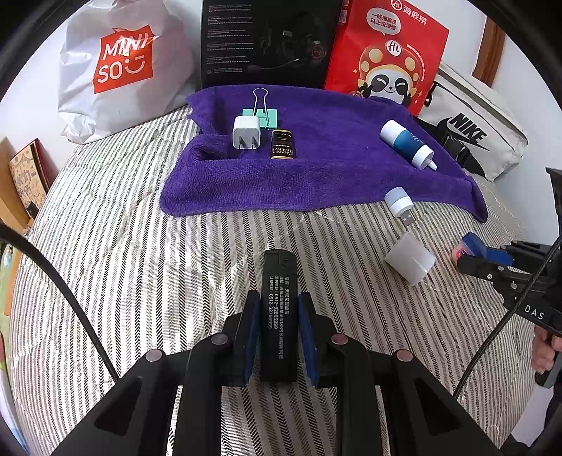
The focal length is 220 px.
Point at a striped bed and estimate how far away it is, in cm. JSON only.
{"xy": [105, 267], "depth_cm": 12.3}
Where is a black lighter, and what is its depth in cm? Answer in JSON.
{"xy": [278, 298], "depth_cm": 11.6}
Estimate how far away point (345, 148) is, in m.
0.23
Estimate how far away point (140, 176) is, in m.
0.18
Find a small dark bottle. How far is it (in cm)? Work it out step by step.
Location: (283, 145)
Edges: (270, 144), (294, 144)
Size in pixels = 294 − 270 = 24 px
Real size ≈ 2.3 cm
Distance = focal length × real size ÷ size in pixels = 220 × 2.3 ÷ 24 = 21.1 cm
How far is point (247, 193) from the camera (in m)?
0.15
